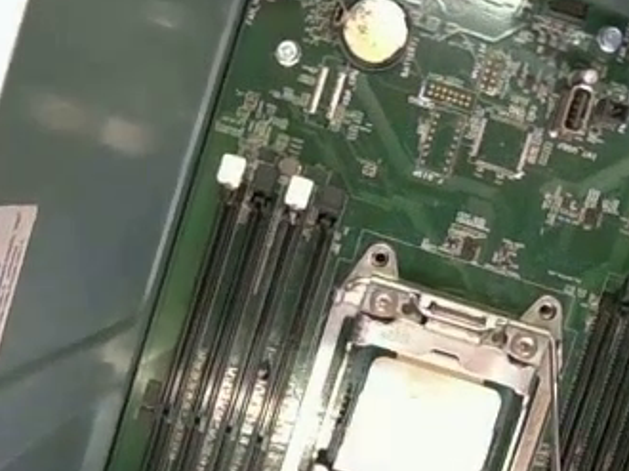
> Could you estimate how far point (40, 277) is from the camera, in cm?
15.6 cm
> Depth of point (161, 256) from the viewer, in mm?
239 mm
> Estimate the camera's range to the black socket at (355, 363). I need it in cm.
23.9 cm
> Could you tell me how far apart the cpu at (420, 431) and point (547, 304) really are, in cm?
5.8 cm
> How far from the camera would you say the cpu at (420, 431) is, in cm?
23.5 cm
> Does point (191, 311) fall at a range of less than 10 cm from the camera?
nope
